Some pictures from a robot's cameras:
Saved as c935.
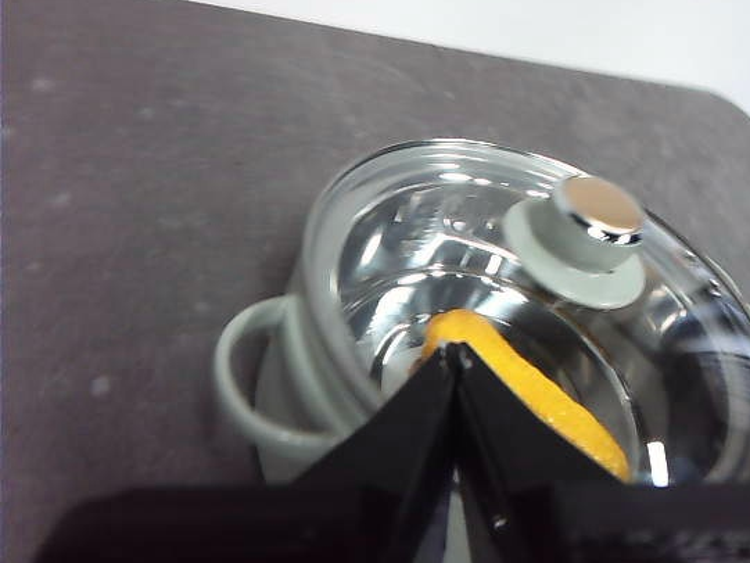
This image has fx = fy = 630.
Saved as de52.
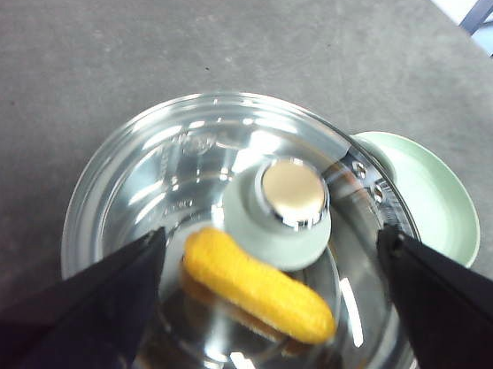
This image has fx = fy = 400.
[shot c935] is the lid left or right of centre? Right.
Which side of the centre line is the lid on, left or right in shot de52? Left.
